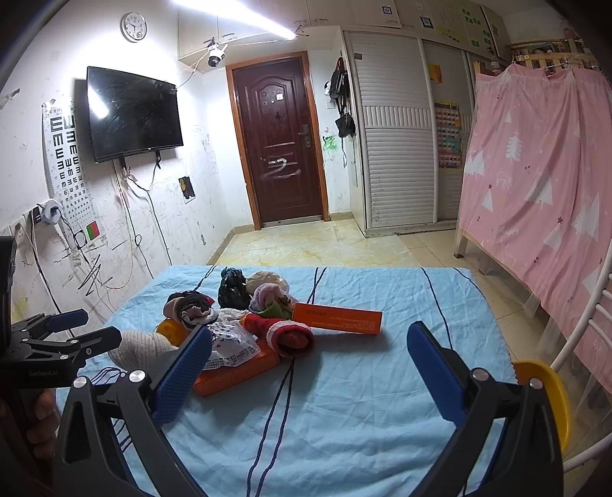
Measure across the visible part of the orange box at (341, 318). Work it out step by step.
True span: about 9.2 cm
Edges: (293, 314), (381, 323)
Span in the image = sqrt((381 - 293)^2 + (323 - 314)^2) = 88 px
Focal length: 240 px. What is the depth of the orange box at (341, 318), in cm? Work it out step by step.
Depth = focal length * true span / span in the image = 240 * 9.2 / 88 = 25.1 cm
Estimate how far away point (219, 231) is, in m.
2.36
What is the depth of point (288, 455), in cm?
13.4
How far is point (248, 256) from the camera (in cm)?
219.6
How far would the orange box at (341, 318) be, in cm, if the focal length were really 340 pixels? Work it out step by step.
Depth = focal length * true span / span in the image = 340 * 9.2 / 88 = 35.5 cm
